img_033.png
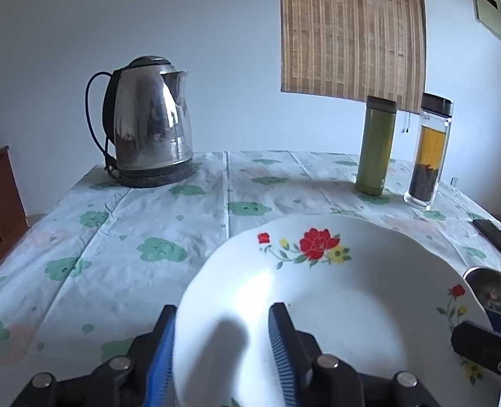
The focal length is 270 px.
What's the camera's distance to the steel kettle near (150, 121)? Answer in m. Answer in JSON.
{"result_m": 0.456}
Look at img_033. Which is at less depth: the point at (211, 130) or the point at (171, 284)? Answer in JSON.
{"result": "point at (171, 284)"}
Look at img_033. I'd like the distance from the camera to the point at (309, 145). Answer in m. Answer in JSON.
{"result_m": 1.826}
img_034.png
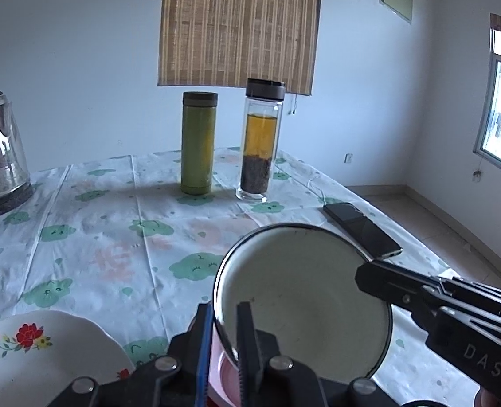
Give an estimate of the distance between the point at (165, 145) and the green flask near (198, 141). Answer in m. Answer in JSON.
{"result_m": 1.404}
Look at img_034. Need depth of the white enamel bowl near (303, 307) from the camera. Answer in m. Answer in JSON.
{"result_m": 0.167}
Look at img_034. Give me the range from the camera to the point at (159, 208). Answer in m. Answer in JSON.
{"result_m": 0.429}
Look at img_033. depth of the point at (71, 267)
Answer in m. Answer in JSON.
{"result_m": 0.257}
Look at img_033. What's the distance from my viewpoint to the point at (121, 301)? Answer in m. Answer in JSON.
{"result_m": 0.221}
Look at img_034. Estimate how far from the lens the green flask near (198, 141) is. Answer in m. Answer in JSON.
{"result_m": 0.454}
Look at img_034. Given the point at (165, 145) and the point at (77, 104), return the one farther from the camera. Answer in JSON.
{"result": "point at (165, 145)"}
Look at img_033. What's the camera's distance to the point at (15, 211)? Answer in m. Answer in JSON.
{"result_m": 1.618}
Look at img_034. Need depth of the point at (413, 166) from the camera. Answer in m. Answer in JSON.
{"result_m": 2.967}
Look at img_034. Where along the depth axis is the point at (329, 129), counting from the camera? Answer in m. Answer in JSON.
{"result_m": 2.261}
